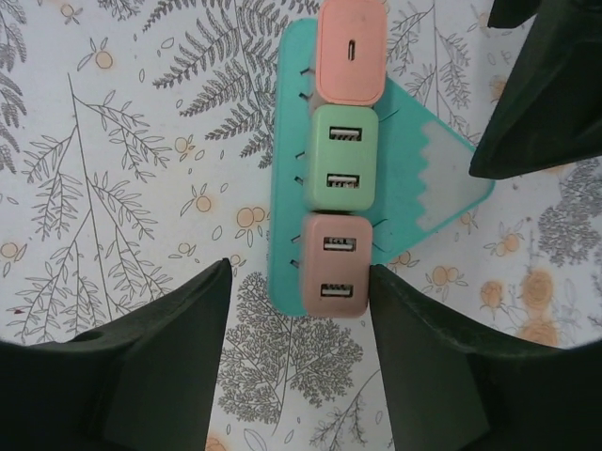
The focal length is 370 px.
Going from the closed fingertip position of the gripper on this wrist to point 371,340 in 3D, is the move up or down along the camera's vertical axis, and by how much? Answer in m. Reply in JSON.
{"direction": "down", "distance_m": 0.055}

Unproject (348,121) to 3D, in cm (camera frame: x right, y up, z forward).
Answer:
(1.8, 4.0, 14.5)

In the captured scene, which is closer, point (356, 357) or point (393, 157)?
point (393, 157)

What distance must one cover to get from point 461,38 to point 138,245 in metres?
0.24

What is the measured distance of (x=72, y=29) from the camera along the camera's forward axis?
0.19 metres

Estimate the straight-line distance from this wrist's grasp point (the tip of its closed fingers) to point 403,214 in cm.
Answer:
7.1

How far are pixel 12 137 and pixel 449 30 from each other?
0.26m

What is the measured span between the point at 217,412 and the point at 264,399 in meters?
0.03

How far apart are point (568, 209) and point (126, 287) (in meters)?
0.30

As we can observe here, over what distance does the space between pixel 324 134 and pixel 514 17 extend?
0.11m

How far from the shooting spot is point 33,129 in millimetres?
183

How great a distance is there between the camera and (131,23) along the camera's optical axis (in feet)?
0.63

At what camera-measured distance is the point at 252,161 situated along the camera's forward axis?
0.692 ft

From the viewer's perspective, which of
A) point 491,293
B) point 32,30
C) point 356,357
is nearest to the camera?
point 32,30

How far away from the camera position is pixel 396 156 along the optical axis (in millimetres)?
186

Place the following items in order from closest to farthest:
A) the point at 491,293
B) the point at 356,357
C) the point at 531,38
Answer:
the point at 531,38 < the point at 356,357 < the point at 491,293

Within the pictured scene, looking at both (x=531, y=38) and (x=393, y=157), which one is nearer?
(x=531, y=38)

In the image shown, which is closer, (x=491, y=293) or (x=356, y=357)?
(x=356, y=357)

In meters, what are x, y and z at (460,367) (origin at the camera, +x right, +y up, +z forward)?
(0.026, -0.024, 0.062)

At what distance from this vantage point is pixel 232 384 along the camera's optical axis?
213mm

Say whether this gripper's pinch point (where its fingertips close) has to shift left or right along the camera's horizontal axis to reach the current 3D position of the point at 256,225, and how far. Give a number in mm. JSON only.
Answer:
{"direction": "left", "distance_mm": 25}

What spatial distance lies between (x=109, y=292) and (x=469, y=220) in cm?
22.5

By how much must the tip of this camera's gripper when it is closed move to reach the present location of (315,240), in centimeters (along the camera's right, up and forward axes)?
(0.7, 1.3, 0.2)

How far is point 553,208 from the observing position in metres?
0.27

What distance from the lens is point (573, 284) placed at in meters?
0.27

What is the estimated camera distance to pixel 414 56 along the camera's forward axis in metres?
0.23

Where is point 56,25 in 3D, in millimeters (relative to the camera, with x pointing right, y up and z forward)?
(-123, 100, 184)
